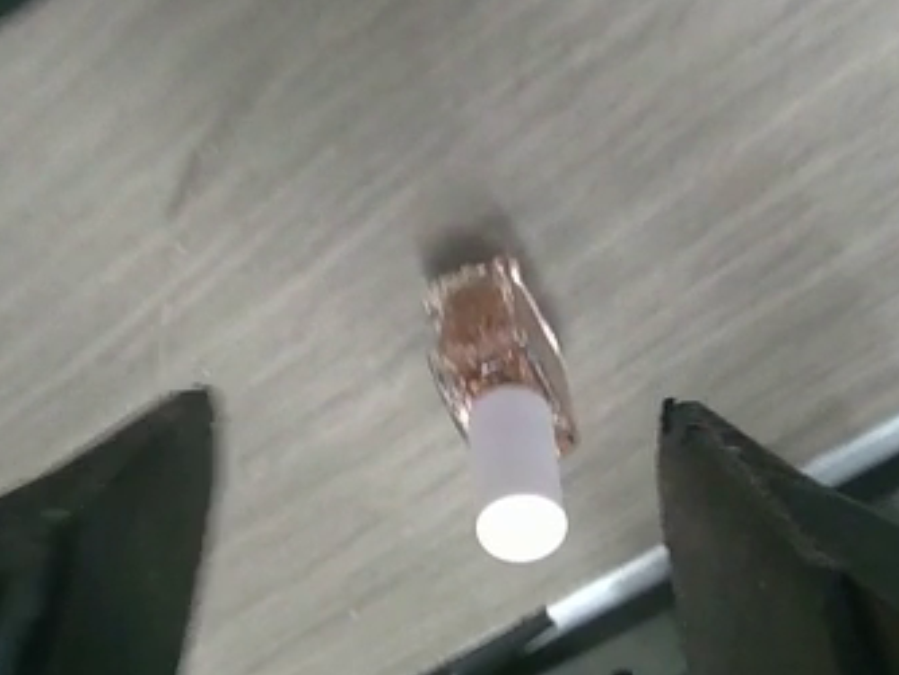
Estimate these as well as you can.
(1) How far laterally do the gripper fingers have to travel to be aligned with the white cap?
Solution: 1.3 cm right.
(2) Ignoring left-right and up-down, how far ahead of the fingers along the gripper's pointing direction is the white cap?
Solution: 2.0 cm.
